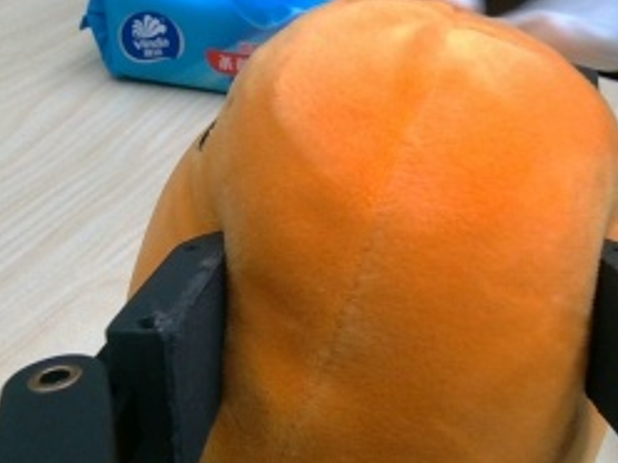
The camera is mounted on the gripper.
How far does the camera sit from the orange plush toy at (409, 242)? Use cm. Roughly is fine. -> Roughly 7 centimeters.
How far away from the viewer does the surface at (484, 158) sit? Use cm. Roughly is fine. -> The camera is 7 centimeters from the surface at (484, 158).
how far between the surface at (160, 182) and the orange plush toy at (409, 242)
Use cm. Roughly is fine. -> 21 centimeters or so.
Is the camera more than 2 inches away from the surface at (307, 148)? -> yes
